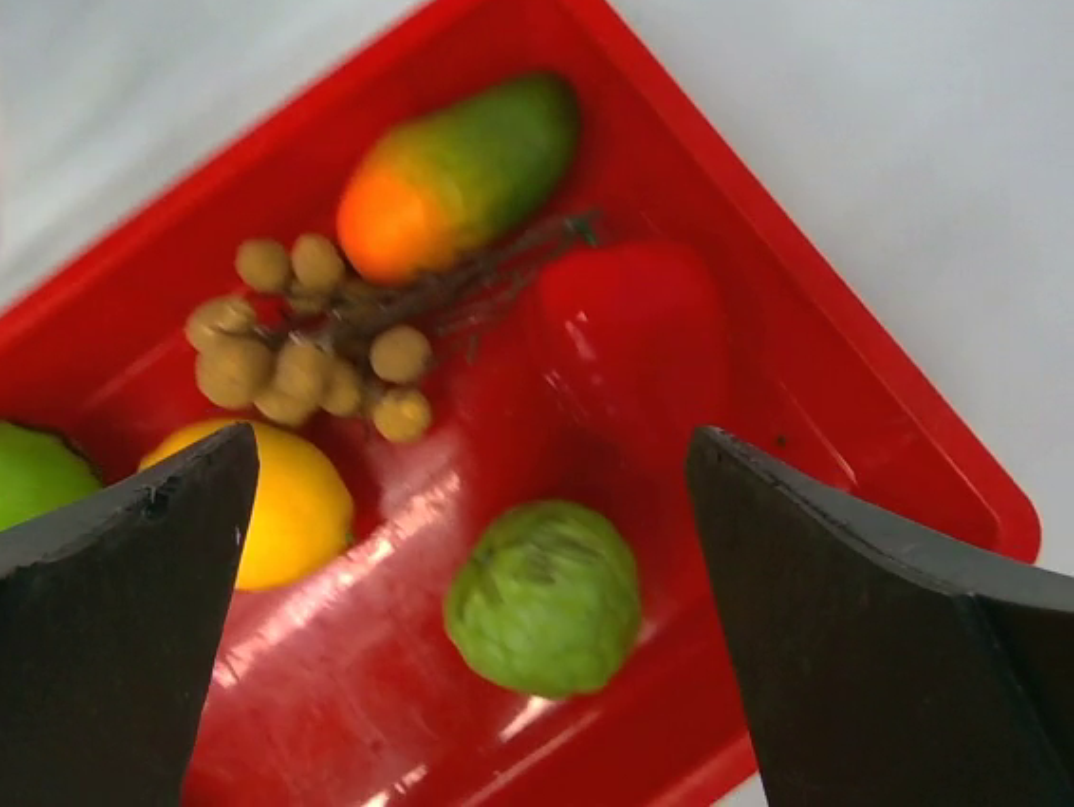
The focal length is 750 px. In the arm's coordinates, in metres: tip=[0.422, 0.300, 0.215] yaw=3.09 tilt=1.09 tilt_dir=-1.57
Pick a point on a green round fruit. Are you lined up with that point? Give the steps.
Green round fruit: at (545, 597)
Spot straight below the gripper: (510, 468)
Gap right in the picture ~ 0.014 m
Gap up in the picture ~ -0.047 m
Picture right, in the arm's axes = (cos(yaw), sin(yaw)) = (cos(3.09), sin(3.09)) = (-0.999, 0.052)
Picture up, in the arm's axes = (-sin(yaw), cos(yaw)) = (-0.052, -0.999)
Move = gap right * picture right + gap up * picture up = 0.014 * (-0.999, 0.052) + (-0.047) * (-0.052, -0.999) = (-0.012, 0.048) m
New position = tip + move = (0.422, 0.300) + (-0.012, 0.048) = (0.410, 0.348) m
Distance to move = sqrt((-0.012)**2 + 0.048**2) = 0.049 m
Lined up (within 0.02 m)? 0.049 >= 0.02, so no
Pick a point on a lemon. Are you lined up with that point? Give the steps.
Lemon: at (300, 523)
Spot straight below the gripper: (510, 468)
Gap right in the picture ~ -0.081 m
Gap up in the picture ~ -0.023 m
Picture right, in the arm's axes = (cos(yaw), sin(yaw)) = (cos(3.09), sin(3.09)) = (-0.999, 0.052)
Picture up, in the arm's axes = (-sin(yaw), cos(yaw)) = (-0.052, -0.999)
Move = gap right * picture right + gap up * picture up = -0.081 * (-0.999, 0.052) + (-0.023) * (-0.052, -0.999) = (0.082, 0.019) m
New position = tip + move = (0.422, 0.300) + (0.082, 0.019) = (0.504, 0.319) m
Distance to move = sqrt(0.082**2 + 0.019**2) = 0.084 m
Lined up (within 0.02 m)? 0.084 >= 0.02, so no
